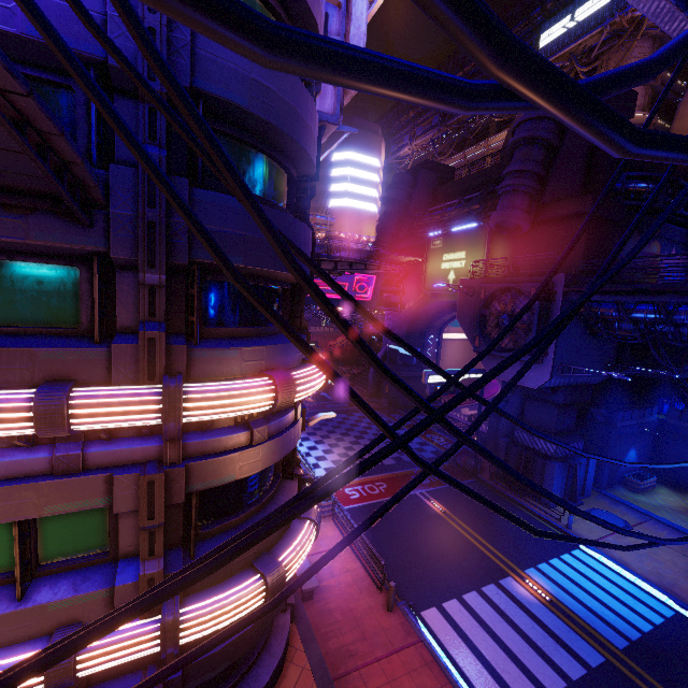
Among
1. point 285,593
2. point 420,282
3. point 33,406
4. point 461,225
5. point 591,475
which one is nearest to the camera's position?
point 285,593

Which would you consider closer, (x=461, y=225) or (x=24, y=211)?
(x=24, y=211)

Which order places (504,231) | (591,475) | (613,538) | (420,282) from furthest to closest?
(420,282) → (504,231) → (591,475) → (613,538)

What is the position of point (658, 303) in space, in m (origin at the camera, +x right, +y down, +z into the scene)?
(13.30, -1.70, 14.55)

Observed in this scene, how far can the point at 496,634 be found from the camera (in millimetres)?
12250

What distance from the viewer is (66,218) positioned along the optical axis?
564 cm

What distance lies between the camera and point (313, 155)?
8984mm

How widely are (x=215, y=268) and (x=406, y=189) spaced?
3482cm

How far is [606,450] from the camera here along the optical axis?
72.8 ft

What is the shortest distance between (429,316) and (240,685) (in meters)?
33.4

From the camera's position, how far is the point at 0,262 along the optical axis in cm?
590

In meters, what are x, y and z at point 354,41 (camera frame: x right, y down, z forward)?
(0.32, -9.39, 10.67)

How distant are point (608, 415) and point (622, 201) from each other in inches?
578

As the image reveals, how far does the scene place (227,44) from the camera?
3.61 ft

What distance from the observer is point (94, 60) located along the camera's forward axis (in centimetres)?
555

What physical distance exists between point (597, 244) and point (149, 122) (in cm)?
2540

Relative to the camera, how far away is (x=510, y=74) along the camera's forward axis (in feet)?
4.09

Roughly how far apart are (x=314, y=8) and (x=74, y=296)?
8.36 metres

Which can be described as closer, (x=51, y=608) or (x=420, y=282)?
(x=51, y=608)

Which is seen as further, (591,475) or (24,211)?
(591,475)

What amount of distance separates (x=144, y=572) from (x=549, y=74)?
892 centimetres

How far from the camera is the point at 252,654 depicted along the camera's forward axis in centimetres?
984

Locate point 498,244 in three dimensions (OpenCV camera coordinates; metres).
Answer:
(12.20, -7.86, 27.20)
